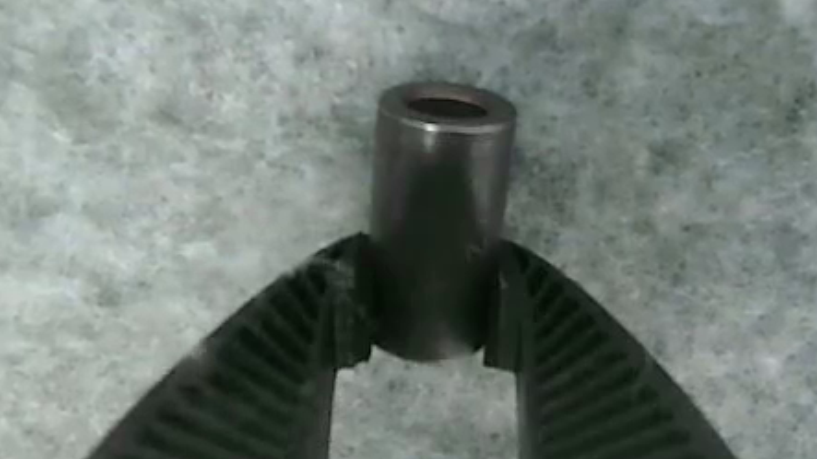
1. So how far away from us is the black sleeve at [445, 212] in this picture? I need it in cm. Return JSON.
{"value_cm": 10.8}
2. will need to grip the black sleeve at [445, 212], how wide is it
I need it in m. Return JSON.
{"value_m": 0.018}
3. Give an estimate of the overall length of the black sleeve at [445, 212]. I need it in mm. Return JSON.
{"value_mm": 39}
